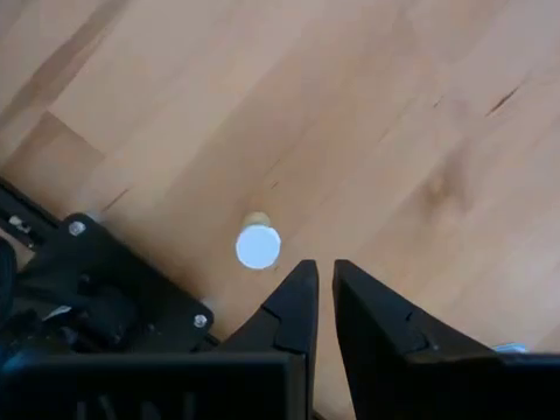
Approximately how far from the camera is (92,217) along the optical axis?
10.23 inches

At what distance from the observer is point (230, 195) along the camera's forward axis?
0.892 ft

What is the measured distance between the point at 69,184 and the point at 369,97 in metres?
0.216

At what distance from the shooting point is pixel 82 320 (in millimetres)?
237

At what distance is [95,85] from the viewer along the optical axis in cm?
24.2

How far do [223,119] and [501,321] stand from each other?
0.298 m

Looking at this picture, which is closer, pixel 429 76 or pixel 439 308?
pixel 429 76

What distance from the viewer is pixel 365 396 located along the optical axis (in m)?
0.070

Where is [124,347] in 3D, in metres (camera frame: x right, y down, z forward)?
(-0.103, 0.091, 0.250)

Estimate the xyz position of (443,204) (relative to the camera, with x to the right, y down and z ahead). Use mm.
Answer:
(132, -4, 301)

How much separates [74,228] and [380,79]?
23.0 cm

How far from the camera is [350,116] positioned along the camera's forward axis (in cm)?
27.3

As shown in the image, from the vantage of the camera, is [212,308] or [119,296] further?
[212,308]

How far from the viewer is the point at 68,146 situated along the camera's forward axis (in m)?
0.248

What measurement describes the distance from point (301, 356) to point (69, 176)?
0.243 m

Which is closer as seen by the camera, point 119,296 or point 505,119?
point 119,296

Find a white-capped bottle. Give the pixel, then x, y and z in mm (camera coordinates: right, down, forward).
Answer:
[258,246], at (-12, 21, 219)

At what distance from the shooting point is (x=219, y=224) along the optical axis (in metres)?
0.275
